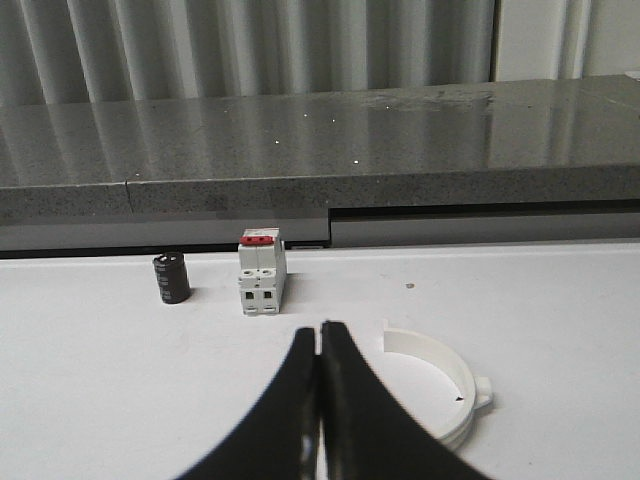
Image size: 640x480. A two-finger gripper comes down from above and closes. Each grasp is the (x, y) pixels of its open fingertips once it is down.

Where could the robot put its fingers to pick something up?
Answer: [[137, 292], [208, 276]]

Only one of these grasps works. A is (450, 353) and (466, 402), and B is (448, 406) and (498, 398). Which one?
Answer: B

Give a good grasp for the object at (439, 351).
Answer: [[433, 375], [471, 367]]

